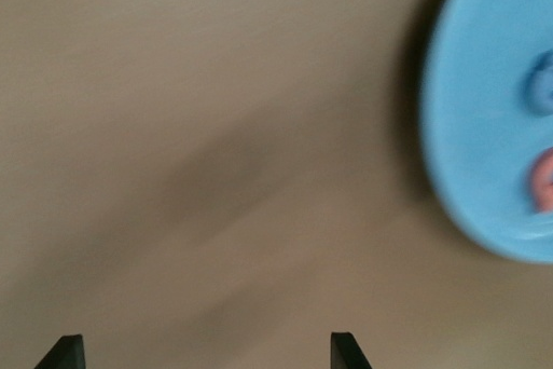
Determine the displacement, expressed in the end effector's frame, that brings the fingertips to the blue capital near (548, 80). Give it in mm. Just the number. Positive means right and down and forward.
(175, -110, 64)
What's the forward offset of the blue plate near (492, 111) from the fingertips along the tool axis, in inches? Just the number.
2.6
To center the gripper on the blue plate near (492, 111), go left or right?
right
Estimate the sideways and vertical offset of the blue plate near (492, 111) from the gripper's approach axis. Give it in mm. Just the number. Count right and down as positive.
(148, -94)
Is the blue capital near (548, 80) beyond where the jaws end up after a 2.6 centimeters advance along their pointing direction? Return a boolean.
true
